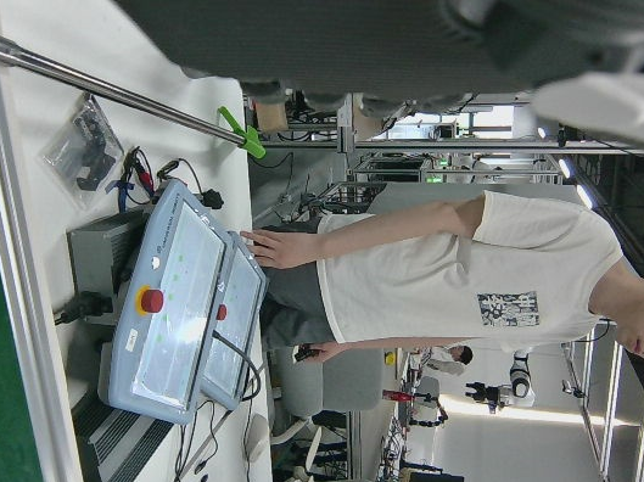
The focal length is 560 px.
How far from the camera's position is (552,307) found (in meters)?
1.136

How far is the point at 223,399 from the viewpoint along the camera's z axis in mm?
995

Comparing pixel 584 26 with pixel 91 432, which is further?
pixel 91 432

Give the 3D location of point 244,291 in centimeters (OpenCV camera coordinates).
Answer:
(-14.5, 9.4, 104.9)

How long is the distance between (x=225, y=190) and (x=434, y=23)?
1053 millimetres

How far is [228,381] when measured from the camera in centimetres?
101.2

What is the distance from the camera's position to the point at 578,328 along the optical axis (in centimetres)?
117.2

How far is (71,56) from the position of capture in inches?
27.02

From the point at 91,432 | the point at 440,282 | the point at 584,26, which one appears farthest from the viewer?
the point at 440,282

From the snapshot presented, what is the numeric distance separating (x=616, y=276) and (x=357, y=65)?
1.173 m

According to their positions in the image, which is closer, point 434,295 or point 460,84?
point 460,84

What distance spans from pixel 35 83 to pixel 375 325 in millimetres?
839

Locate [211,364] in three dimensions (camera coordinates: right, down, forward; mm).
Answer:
(-185, 207, 947)

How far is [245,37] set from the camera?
89mm

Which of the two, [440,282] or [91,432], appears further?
[440,282]

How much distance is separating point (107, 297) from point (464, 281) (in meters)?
0.719

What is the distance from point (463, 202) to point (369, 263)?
9.21 inches

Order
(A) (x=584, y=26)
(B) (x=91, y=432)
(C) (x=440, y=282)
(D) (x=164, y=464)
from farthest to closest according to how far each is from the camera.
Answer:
(C) (x=440, y=282), (D) (x=164, y=464), (B) (x=91, y=432), (A) (x=584, y=26)

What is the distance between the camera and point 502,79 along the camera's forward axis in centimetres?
9.2

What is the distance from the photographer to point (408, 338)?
1280 millimetres

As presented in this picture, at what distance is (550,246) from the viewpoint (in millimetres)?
1117

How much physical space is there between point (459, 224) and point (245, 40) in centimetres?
107.6

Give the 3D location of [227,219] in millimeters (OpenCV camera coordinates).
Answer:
(-188, -42, 1116)
